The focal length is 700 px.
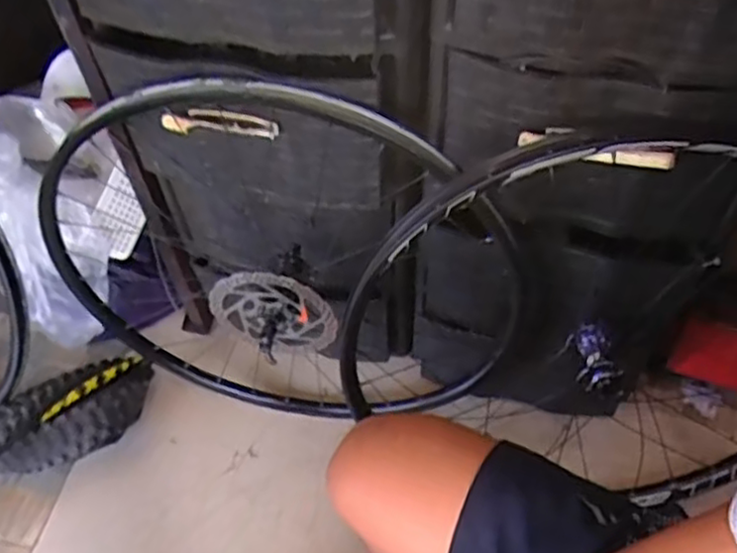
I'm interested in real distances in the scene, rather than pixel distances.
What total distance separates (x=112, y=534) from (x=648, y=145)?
865 mm

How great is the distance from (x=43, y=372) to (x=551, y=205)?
877mm

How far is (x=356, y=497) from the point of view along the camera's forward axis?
0.50 m

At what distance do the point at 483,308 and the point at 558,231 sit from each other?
0.14 metres

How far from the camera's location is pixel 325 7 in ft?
1.93

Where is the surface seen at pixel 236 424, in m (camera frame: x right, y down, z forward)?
(-0.206, 0.231, 1.085)

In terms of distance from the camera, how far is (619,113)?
0.63 meters

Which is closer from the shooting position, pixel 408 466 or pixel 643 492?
pixel 408 466

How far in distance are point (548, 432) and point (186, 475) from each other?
21.54 inches

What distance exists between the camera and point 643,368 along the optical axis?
0.99m

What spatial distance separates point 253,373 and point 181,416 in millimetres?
132

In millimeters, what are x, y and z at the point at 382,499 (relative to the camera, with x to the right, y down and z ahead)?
(10, 156, 486)

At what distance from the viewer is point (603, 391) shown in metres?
0.78

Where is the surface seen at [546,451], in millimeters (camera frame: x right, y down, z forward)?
(269, 265, 1055)

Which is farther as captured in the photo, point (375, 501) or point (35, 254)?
point (35, 254)

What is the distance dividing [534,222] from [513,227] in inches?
1.02

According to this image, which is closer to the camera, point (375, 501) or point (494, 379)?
point (375, 501)

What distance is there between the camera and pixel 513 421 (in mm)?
1055

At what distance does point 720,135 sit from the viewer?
0.64m

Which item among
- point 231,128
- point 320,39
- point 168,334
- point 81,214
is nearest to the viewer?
point 320,39

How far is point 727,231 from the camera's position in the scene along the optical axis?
0.74 meters

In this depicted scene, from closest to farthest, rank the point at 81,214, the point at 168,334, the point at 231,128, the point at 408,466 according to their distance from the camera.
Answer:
the point at 408,466 → the point at 231,128 → the point at 81,214 → the point at 168,334

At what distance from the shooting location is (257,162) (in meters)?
0.75
